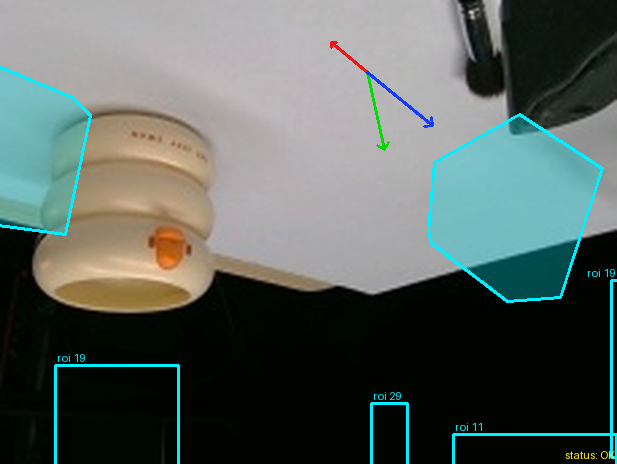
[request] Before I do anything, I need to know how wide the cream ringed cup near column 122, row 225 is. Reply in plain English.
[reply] About 3.8 inches.
